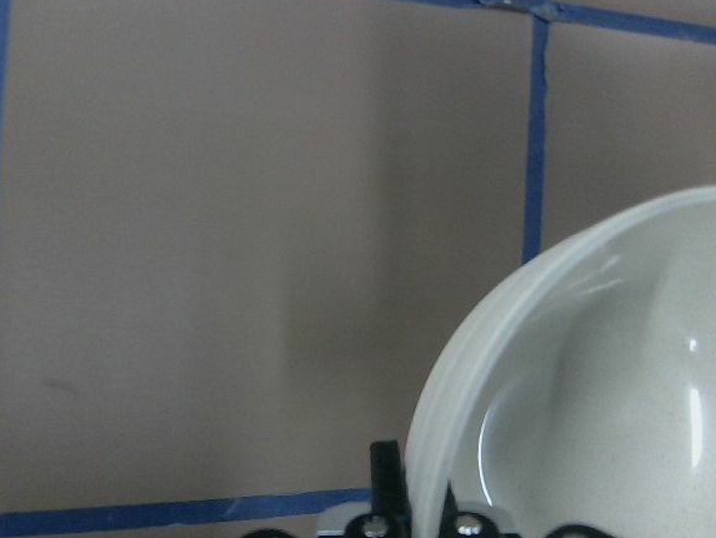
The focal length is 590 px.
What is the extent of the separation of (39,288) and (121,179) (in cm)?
5.6

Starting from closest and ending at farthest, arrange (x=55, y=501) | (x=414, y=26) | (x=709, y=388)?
(x=709, y=388), (x=55, y=501), (x=414, y=26)

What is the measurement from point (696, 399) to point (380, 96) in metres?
0.178

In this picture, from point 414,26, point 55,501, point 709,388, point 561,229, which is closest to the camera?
point 709,388

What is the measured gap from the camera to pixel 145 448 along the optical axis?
25.3 cm

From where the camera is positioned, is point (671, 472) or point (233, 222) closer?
point (671, 472)

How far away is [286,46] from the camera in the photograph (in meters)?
0.260

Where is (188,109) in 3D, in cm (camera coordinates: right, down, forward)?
(-7.3, -6.9, 25.2)

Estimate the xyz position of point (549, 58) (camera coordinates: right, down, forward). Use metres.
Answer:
(0.095, -0.105, 0.289)

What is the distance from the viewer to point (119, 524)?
0.253 m

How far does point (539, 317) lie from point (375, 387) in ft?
0.353

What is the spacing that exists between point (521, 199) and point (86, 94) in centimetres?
20.2

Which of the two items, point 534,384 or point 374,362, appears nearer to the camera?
point 534,384

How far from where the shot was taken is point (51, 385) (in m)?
0.244

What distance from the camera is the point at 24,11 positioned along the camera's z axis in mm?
237

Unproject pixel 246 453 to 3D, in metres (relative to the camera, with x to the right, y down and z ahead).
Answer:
(-0.050, 0.082, 0.262)

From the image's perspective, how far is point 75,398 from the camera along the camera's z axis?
246 millimetres

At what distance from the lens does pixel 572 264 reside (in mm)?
144

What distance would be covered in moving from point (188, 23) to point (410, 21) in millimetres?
100

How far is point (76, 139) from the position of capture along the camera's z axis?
0.243 meters

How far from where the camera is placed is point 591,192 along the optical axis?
0.975 ft

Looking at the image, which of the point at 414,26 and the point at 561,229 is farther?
the point at 561,229

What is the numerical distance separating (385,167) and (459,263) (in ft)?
0.192
